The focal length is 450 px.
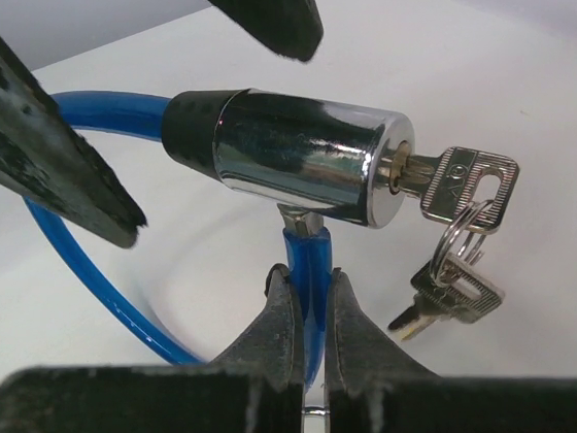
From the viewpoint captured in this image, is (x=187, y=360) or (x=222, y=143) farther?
(x=187, y=360)

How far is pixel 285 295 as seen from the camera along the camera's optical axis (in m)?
0.116

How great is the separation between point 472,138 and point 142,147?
0.318 metres

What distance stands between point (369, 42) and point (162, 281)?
1.307ft

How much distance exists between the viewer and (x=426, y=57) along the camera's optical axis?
20.62 inches

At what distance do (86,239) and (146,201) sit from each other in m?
0.056

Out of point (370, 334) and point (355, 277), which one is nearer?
point (370, 334)

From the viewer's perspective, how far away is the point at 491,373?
26.2 cm

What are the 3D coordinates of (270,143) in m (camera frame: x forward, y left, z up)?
(0.095, 0.004, 0.015)

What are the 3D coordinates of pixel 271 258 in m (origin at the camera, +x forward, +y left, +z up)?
(0.337, 0.012, -0.032)

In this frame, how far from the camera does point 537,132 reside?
1.365 ft

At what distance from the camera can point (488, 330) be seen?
0.282m

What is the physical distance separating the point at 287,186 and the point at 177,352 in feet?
0.711

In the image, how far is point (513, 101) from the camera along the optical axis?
45.2 cm

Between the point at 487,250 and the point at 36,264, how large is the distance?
1.127ft

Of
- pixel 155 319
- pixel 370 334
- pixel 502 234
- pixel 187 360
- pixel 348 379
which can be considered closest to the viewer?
pixel 348 379

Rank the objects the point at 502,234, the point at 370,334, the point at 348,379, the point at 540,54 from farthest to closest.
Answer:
the point at 540,54
the point at 502,234
the point at 370,334
the point at 348,379

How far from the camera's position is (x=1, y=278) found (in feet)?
1.128

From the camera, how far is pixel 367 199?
0.086 meters

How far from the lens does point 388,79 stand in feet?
1.628

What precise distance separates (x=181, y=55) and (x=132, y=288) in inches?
13.53

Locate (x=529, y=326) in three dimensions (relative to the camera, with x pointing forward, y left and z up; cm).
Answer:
(28.1, -16.0, -7.3)

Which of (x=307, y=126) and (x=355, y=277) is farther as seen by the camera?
(x=355, y=277)
